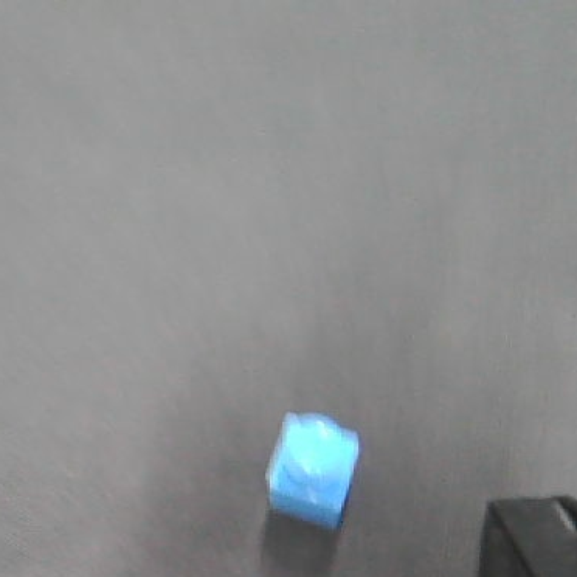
How wide is the blue block where the fingers would close on it? In m, please. Answer: 0.031 metres
Estimate depth: the blue block. In m, please. Answer: 0.298 metres
